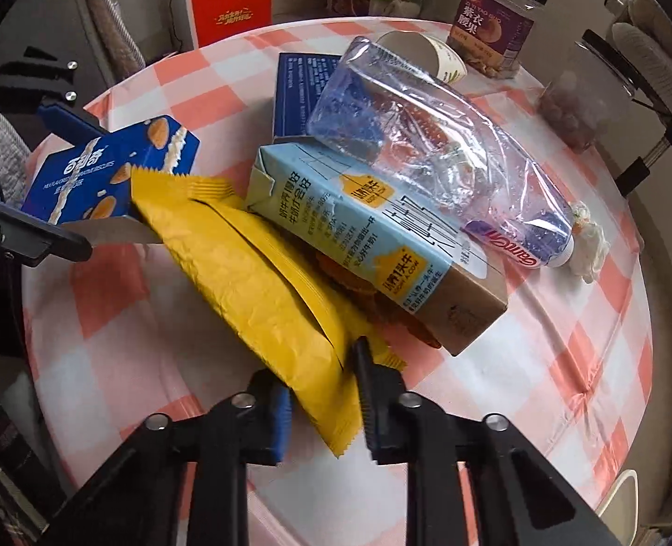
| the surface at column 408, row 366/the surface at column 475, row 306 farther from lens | the surface at column 408, row 366 |
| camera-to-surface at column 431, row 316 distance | 10.8 centimeters |
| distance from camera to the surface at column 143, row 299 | 13.8 centimeters |
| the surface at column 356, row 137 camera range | 12.7 centimeters |
